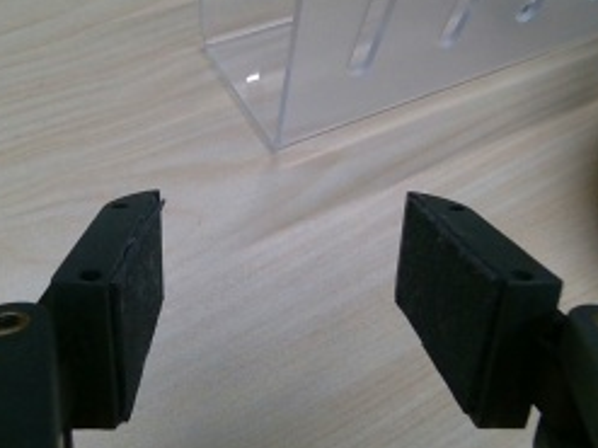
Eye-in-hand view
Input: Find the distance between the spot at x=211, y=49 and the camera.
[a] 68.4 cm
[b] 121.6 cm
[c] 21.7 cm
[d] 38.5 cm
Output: c
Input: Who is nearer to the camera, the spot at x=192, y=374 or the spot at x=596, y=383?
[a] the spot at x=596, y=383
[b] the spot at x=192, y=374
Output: a
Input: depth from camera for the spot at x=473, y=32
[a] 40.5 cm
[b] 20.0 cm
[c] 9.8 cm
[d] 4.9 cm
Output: b
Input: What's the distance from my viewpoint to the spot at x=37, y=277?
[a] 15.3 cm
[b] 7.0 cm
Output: a
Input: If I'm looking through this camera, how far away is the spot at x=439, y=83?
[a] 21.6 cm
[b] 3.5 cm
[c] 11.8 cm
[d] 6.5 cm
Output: a
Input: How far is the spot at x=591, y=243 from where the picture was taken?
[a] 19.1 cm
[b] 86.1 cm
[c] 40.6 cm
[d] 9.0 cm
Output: a
